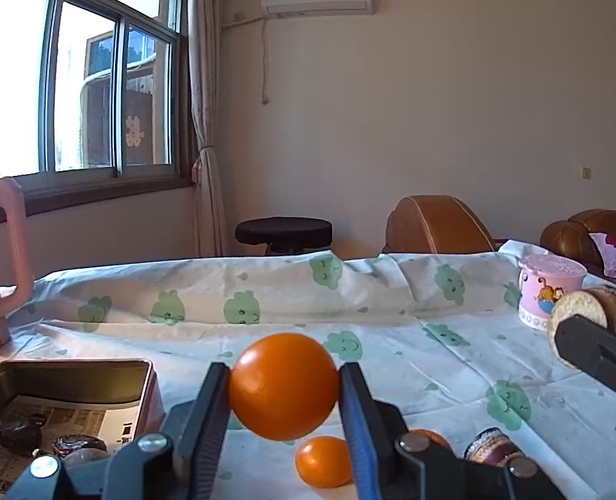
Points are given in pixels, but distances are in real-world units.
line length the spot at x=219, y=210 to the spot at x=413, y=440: 245.2 cm
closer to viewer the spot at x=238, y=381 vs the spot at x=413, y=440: the spot at x=413, y=440
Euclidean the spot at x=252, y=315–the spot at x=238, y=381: 33.6 cm
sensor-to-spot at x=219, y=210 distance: 242.6 cm
